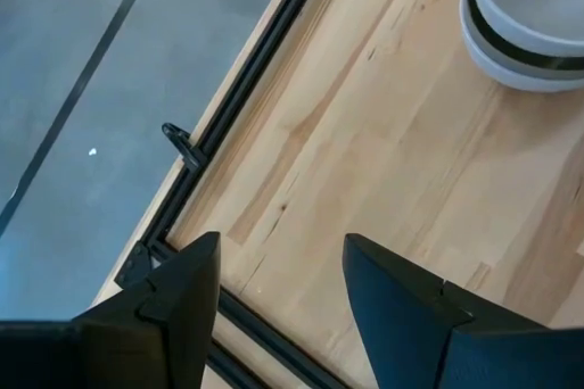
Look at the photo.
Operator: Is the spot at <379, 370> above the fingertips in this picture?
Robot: no
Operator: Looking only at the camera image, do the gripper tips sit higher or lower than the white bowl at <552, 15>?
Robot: lower
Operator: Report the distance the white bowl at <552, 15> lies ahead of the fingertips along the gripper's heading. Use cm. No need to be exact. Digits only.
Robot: 26
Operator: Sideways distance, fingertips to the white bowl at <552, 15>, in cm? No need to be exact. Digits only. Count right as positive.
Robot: +25
